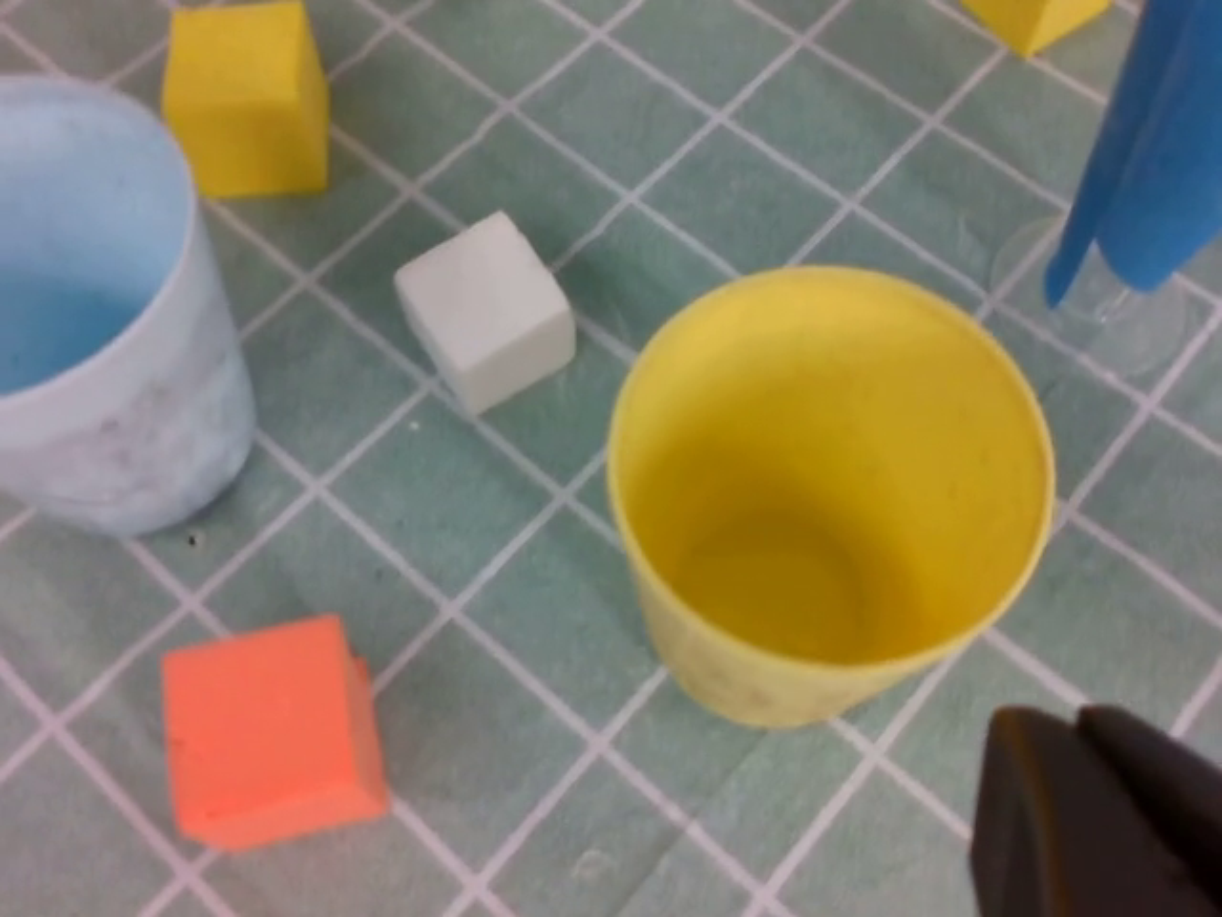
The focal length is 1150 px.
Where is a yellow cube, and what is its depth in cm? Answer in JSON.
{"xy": [243, 94], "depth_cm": 33.8}
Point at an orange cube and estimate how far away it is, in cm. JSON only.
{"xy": [270, 707], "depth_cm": 25.4}
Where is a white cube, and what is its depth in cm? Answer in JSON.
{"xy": [485, 306], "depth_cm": 31.1}
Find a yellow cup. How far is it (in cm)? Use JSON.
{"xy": [837, 543], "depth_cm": 30.8}
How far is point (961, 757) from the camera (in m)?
0.287
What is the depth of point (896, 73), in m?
0.385
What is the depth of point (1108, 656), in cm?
29.8
